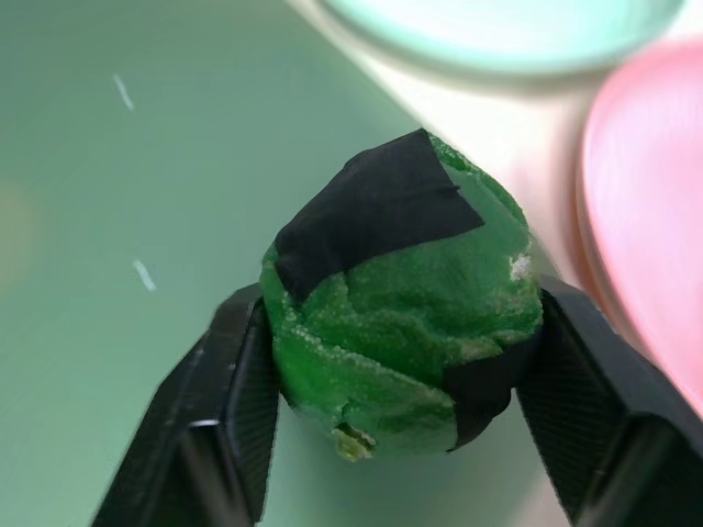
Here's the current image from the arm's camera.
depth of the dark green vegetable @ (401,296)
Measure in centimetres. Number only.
6.6
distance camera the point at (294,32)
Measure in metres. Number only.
0.204
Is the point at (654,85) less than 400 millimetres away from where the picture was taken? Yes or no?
Yes
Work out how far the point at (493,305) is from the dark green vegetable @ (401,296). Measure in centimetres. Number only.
1.4
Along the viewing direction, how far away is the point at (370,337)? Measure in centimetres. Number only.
6.6
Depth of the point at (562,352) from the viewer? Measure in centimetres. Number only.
7.0
